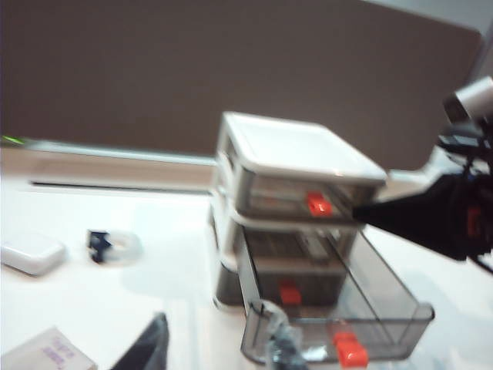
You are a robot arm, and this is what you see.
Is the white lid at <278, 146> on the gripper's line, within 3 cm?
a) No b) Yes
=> a)
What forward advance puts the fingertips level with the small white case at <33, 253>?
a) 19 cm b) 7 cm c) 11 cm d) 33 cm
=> a)
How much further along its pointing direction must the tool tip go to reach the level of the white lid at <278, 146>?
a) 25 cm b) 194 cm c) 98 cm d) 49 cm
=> a)
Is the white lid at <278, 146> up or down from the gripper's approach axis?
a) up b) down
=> b)
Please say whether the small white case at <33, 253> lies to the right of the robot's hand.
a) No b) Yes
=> a)
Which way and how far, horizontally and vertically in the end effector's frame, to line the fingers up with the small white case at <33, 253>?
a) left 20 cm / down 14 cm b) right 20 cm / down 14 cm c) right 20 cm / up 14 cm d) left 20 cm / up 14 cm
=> a)
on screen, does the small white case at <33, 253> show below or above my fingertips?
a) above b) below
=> a)
